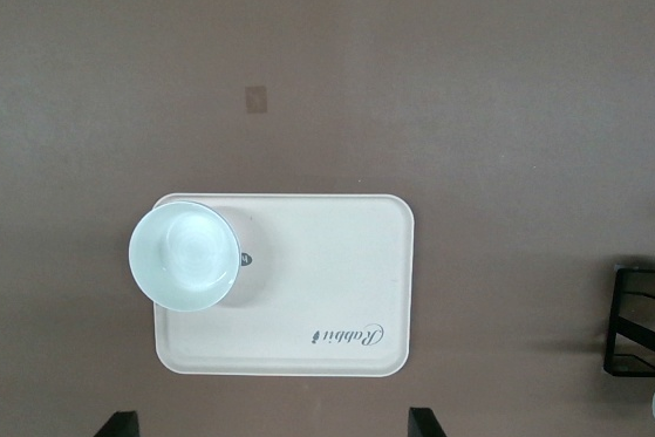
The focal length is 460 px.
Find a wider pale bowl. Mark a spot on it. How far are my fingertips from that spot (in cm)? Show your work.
Where the fingertips would meet: pixel (276, 418), depth ≈ 16.4 cm
Wider pale bowl: pixel (185, 252), depth ≈ 52.6 cm
Ahead = object depth - fingertip depth = 52.6 - 16.4 = 36.2 cm
Right of the fingertips ≈ -12.8 cm
Down from the fingertips ≈ -5.5 cm
Total distance = √(ahead² + right² + down²) = √(36.2² + (-12.8)² + (-5.5)²) = 38.8 cm
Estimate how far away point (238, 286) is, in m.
0.548
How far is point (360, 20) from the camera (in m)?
0.500
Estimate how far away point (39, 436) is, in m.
0.587
